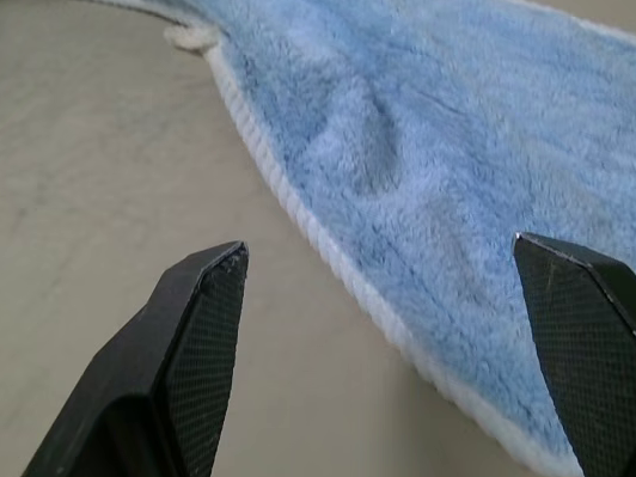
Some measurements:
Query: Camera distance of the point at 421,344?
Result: About 5.7 inches
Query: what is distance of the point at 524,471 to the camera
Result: About 5.0 inches
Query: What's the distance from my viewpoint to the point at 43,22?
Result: About 10.3 inches
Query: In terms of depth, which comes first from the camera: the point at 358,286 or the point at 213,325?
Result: The point at 213,325
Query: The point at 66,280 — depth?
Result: About 6.9 inches
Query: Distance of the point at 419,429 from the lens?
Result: About 5.3 inches
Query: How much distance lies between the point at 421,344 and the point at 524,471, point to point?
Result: About 1.7 inches
